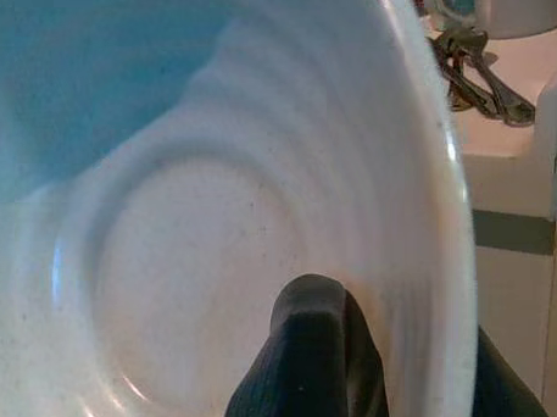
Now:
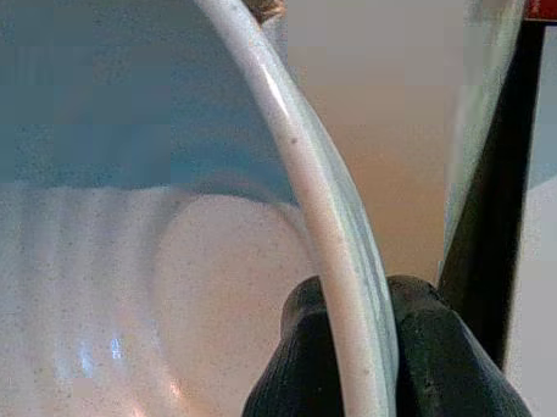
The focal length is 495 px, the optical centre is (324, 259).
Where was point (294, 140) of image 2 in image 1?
moved
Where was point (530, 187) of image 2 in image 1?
out of view
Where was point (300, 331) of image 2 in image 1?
on the gripper
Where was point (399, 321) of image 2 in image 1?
on the gripper
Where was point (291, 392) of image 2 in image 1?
on the gripper
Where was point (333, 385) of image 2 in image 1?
on the gripper
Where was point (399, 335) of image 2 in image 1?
on the gripper
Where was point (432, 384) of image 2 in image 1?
on the gripper
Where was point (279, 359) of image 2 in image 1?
on the gripper
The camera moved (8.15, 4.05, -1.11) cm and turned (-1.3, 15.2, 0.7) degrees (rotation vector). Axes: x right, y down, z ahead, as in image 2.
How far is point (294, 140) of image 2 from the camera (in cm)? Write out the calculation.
In image 1: it moved, so can't triangulate
Depth by eye ≈ 5.5 cm
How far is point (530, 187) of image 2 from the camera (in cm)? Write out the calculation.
In image 1: out of view, so can't triangulate
Depth by eye ≈ 33.6 cm
